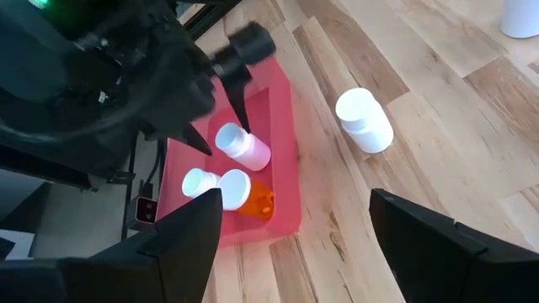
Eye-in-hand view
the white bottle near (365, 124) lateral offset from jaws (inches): right: 2.9
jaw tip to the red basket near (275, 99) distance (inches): 9.6
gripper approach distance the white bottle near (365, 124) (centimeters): 14.7
